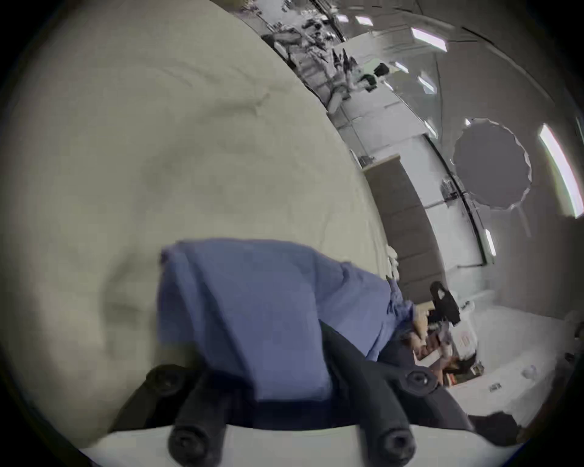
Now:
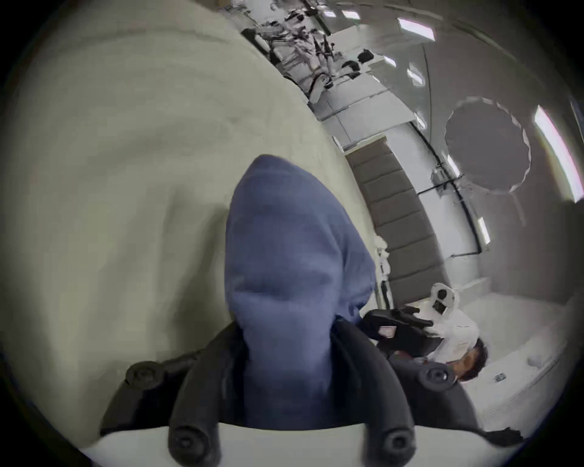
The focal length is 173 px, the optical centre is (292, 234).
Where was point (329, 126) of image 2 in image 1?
[345, 136]
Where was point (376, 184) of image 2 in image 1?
[390, 200]
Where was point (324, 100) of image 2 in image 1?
[340, 110]
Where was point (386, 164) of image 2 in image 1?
[399, 181]
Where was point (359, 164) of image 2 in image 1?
[375, 179]
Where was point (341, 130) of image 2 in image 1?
[357, 141]
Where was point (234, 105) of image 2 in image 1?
[323, 167]
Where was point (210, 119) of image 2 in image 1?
[323, 184]
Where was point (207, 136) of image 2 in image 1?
[327, 198]
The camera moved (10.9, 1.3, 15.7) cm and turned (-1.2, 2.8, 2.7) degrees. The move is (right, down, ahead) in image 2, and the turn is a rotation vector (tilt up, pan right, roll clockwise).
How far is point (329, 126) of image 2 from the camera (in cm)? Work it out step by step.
Same point in image 1: (345, 136)
Lens distortion: too large to triangulate
Estimated depth ~ 277.5 cm
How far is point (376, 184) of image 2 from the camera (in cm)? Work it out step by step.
Same point in image 1: (390, 200)
Lens distortion: too large to triangulate
Estimated depth ~ 101.7 cm
